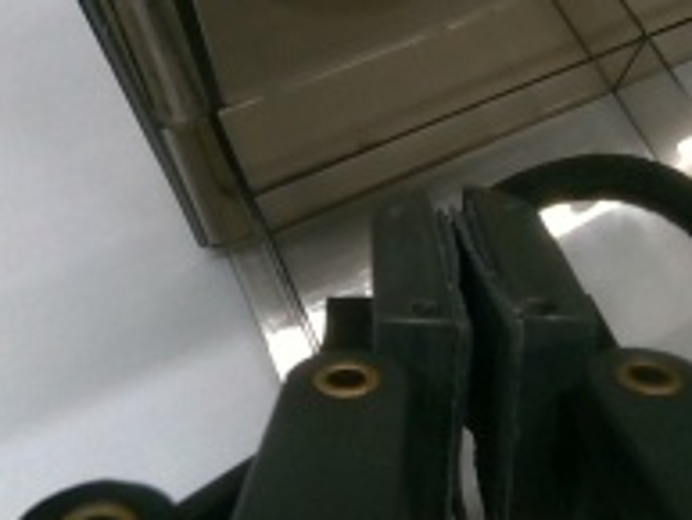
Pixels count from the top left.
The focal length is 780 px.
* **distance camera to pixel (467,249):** 8.6 centimetres
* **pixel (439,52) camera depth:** 13.6 centimetres
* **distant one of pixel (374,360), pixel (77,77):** Pixel (77,77)
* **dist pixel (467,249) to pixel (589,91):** 7.4 centimetres
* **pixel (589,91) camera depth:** 14.5 centimetres
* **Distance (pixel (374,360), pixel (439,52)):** 8.2 centimetres
